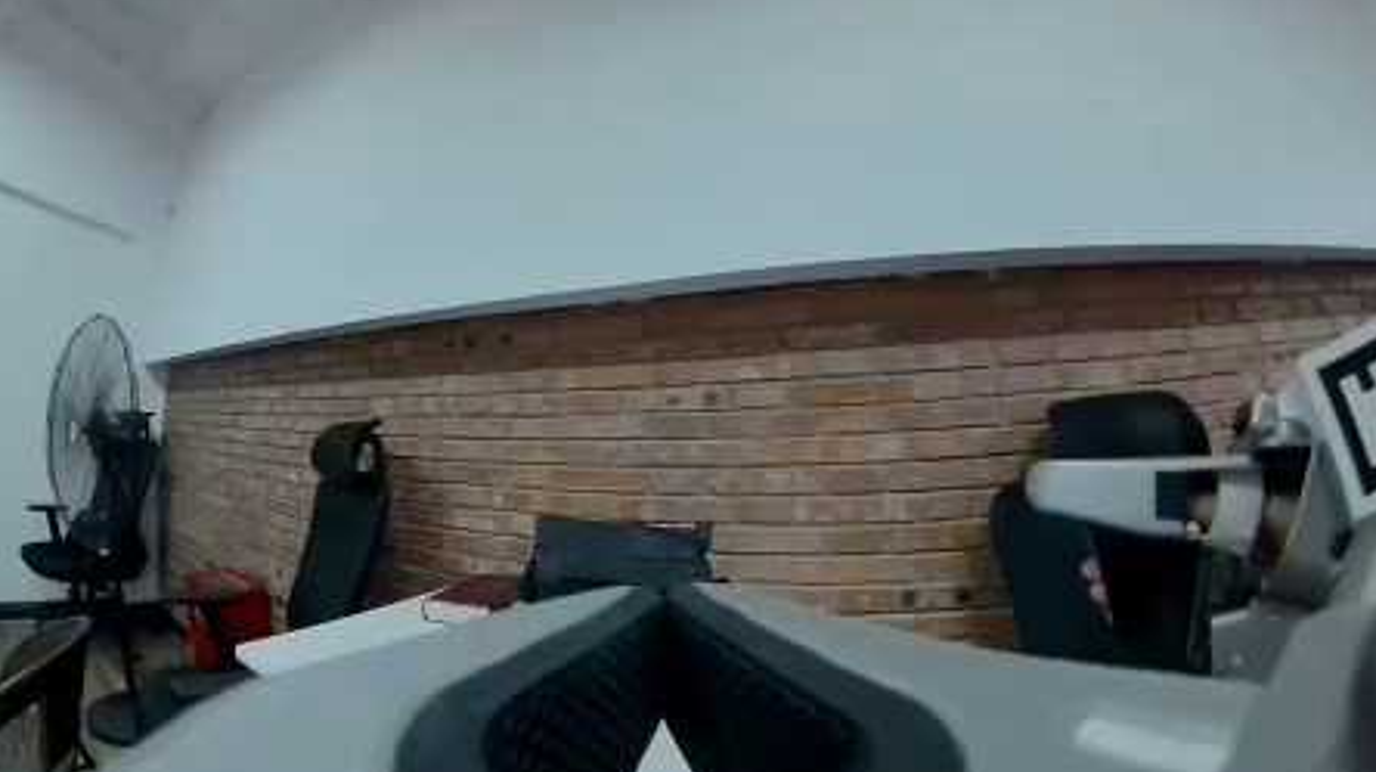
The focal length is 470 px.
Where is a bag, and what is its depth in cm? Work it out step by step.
Pixel: (574, 556)
Opposite edges: (531, 558), (705, 558)
Apparent size = 705 - 531 = 174 px
Actual size ~ 28.3 cm
Distance from the camera = focal length * actual size / apparent size = 470 * 28.3 / 174 = 76.4 cm
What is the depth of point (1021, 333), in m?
0.813
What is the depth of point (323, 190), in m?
1.332
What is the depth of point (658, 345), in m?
1.035
